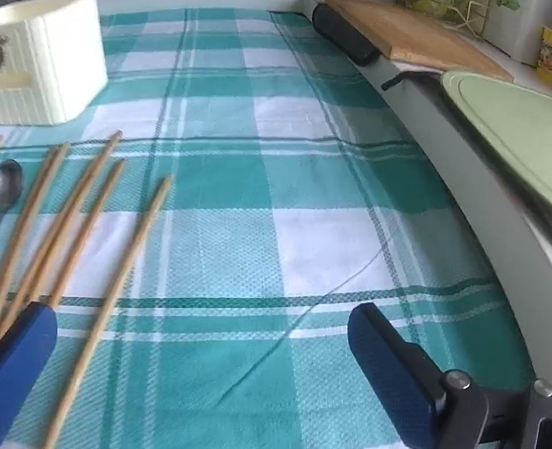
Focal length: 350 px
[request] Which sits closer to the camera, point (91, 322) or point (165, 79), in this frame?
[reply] Of point (91, 322) and point (165, 79), nearest the camera position is point (91, 322).
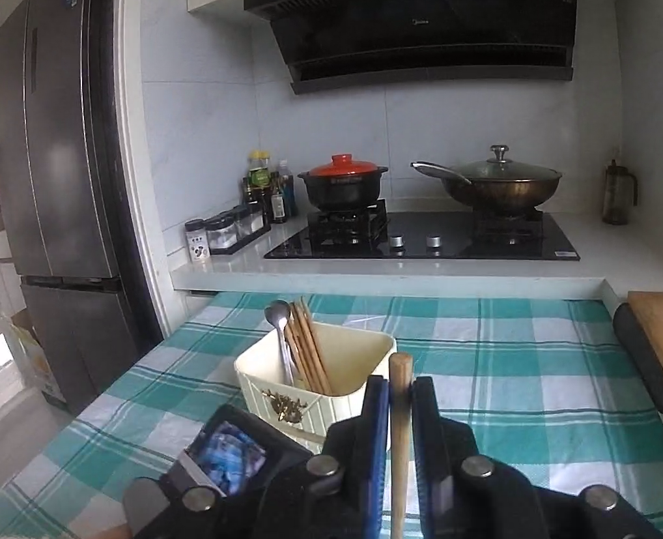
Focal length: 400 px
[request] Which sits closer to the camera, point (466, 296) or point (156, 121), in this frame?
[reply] Of point (466, 296) and point (156, 121), nearest the camera position is point (466, 296).
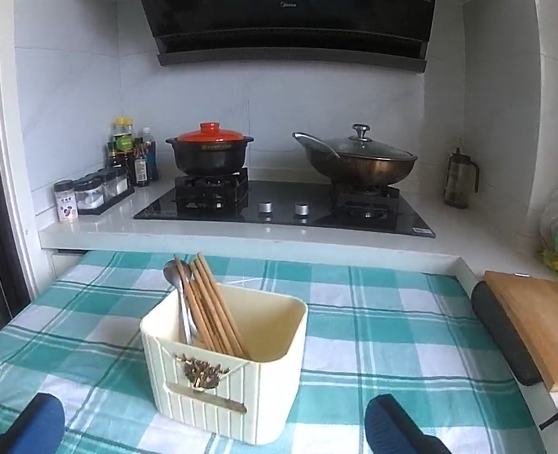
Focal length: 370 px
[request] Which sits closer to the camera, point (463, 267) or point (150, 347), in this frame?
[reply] Of point (463, 267) and point (150, 347), nearest the camera position is point (150, 347).
